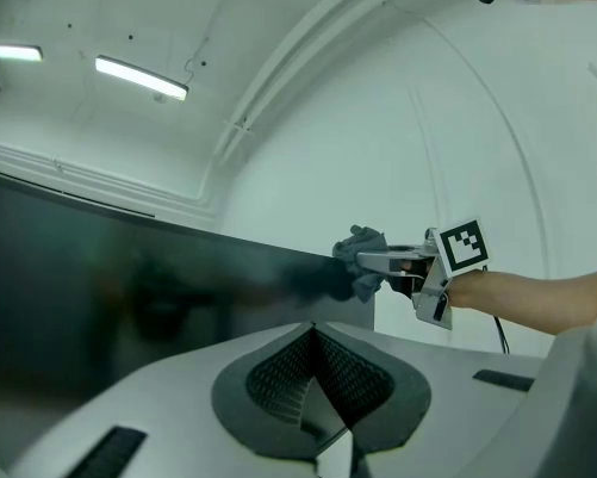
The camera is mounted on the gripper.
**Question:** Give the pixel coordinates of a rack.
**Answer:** Not in frame

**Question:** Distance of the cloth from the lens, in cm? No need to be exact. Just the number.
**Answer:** 29

